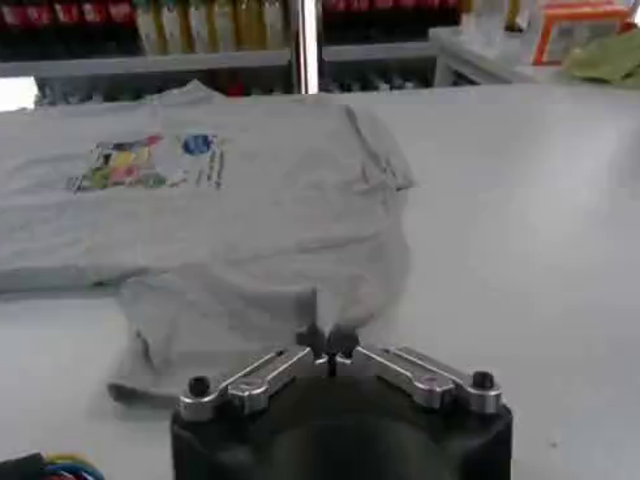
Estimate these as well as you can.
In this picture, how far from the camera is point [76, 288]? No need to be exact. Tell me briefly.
The camera sees point [76, 288] at a depth of 31 centimetres.

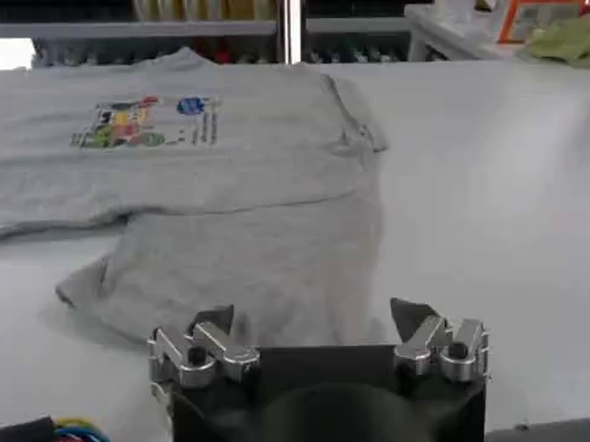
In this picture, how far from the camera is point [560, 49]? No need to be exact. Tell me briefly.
The camera sees point [560, 49] at a depth of 66 centimetres.

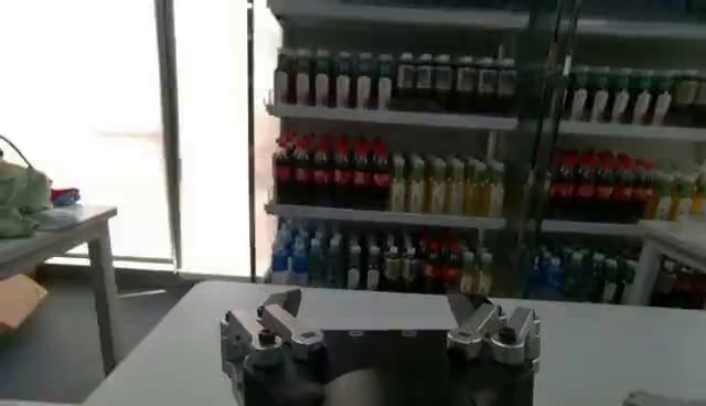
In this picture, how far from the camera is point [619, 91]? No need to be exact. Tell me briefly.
The camera sees point [619, 91] at a depth of 127 centimetres.

